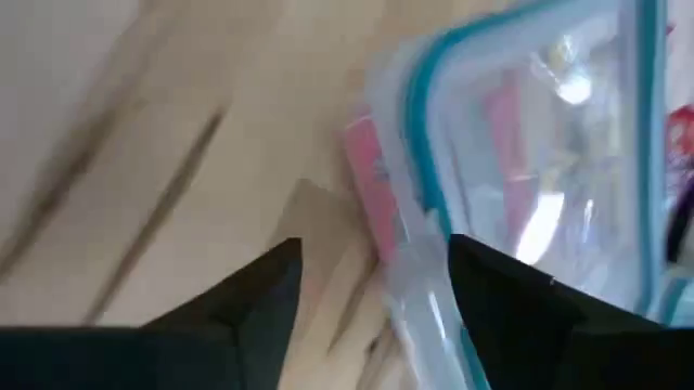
Input: Does the spot at pixel x=129, y=61 sit beyond the 9 in mark from the camera? True or false?
Output: false
Input: Find the distance between the spot at pixel x=275, y=181 and the spot at pixel x=234, y=115. Give it in inches. Number only.
Output: 1.3
Input: In terms of depth, which comes first from the camera: the spot at pixel x=154, y=264 or the spot at pixel x=321, y=347?
Output: spot at pixel x=154, y=264
Input: What's the camera depth reading for the spot at pixel x=389, y=44 (inches)? Number only.
Output: 7.3
Input: Say the depth of the spot at pixel x=234, y=115. Give it in inches. Number only.
Output: 5.8
